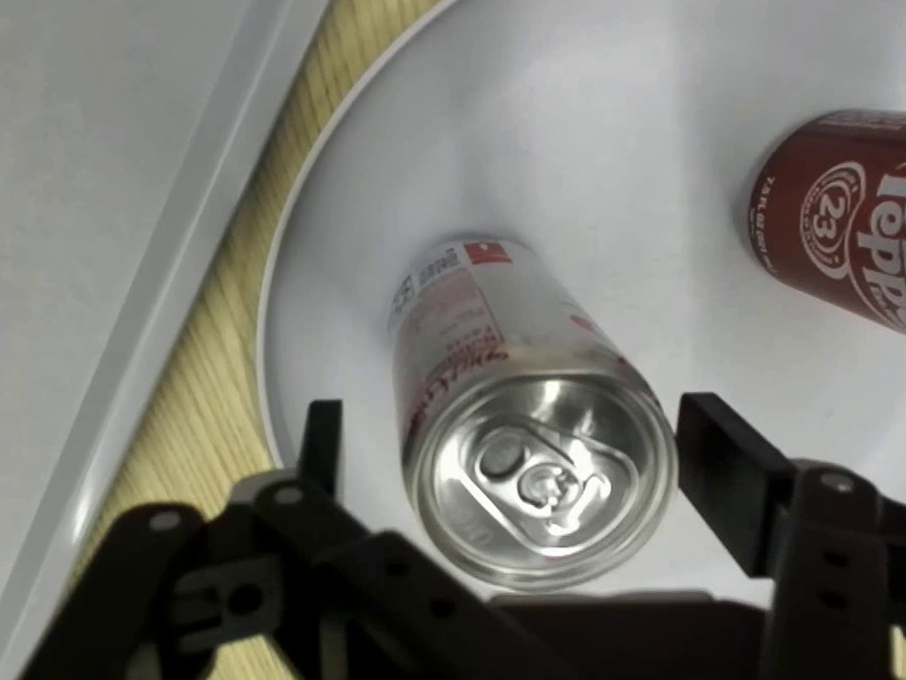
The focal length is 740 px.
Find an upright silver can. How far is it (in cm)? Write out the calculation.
Location: (530, 410)
Edge pixels: (413, 507), (605, 338)
Span in the image = sqrt((605 - 413)**2 + (507 - 338)**2) = 256 px
Physical span ~ 5.5 cm
Depth = focal length * physical span / span in the image = 740 * 5.5 / 256 = 15.9 cm
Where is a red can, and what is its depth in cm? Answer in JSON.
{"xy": [885, 237], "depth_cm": 17.8}
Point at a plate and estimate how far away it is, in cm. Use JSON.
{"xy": [581, 118], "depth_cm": 22.5}
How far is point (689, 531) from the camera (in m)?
0.283
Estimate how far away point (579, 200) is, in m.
0.235
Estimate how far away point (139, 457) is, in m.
0.263
